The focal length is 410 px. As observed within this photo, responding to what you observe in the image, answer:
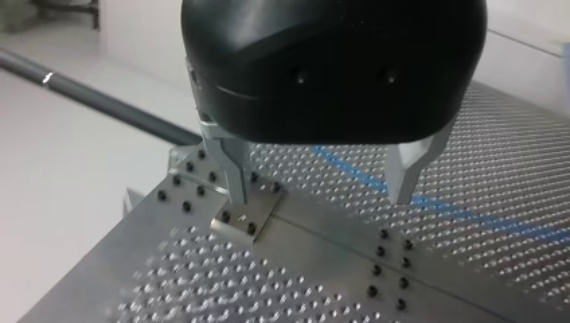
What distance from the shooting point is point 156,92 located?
1.809 m

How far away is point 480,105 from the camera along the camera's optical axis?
88.8 centimetres

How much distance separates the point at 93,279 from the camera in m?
0.346

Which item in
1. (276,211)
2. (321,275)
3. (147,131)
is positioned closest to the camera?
(321,275)

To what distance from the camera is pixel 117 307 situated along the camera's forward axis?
333 millimetres

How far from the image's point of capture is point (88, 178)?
1.378m

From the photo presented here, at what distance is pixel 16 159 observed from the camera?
53.38 inches

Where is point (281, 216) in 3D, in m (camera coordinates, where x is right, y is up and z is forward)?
(-0.009, -0.048, 0.465)

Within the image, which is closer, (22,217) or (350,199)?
(350,199)

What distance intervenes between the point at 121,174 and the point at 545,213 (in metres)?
1.268

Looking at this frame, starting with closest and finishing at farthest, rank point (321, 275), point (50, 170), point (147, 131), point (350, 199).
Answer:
point (321, 275) → point (350, 199) → point (147, 131) → point (50, 170)

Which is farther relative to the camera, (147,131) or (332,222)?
(147,131)

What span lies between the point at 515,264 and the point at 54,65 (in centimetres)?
188.4

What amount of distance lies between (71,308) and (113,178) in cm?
117.4

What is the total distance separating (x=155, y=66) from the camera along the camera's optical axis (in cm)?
183.7

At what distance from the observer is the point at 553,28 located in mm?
1270

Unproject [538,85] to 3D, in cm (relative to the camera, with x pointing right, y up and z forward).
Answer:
(81.3, 29.0, 134.0)

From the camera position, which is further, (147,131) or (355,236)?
(147,131)

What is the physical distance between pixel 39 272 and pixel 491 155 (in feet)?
3.659

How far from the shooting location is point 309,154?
1.882ft

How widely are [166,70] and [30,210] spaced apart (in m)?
0.864

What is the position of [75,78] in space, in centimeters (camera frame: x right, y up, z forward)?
(-89.7, 40.1, 172.3)

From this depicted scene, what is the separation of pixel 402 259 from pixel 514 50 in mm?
1151
